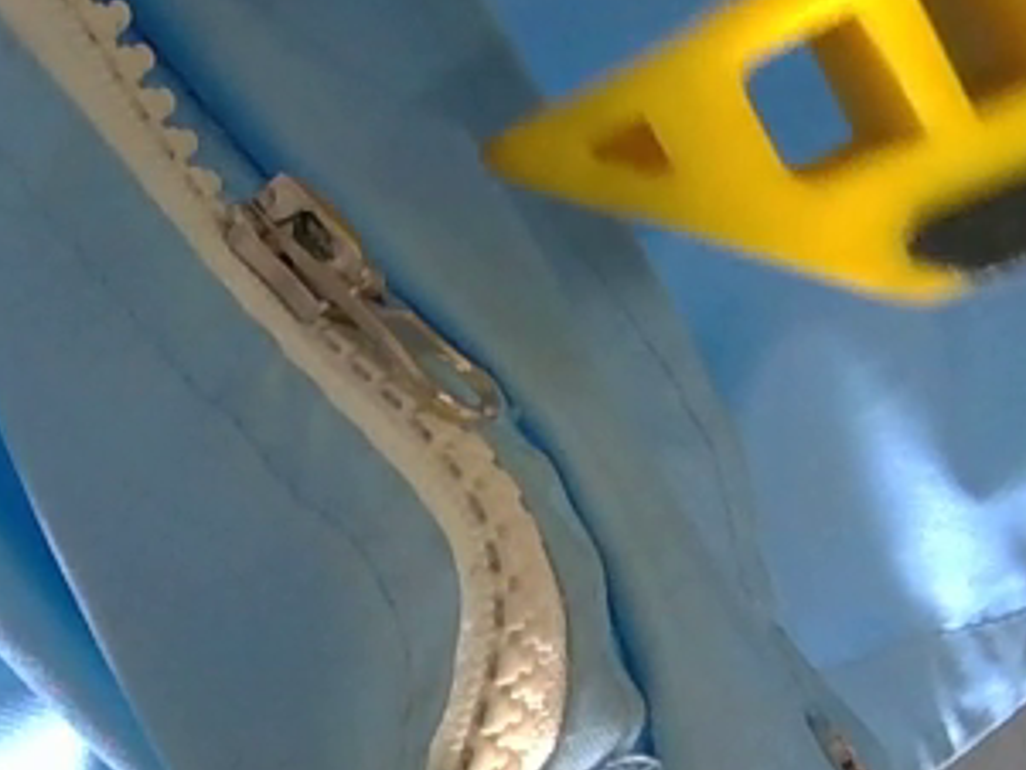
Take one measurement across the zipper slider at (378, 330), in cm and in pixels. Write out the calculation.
Physical size ~ 2.3 cm
Opposite edges: (253, 198), (466, 424)
Apparent size = sqrt((466 - 253)**2 + (424 - 198)**2) = 311 px
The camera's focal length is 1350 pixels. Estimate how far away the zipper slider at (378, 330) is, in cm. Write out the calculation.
Depth = focal length * physical size / apparent size = 1350 * 2.3 / 311 = 10.0 cm
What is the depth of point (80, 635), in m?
0.102
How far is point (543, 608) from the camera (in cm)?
9.4
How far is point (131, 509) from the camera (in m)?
0.090
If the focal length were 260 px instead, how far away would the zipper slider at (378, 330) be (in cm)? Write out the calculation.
Depth = focal length * physical size / apparent size = 260 * 2.3 / 311 = 1.9 cm
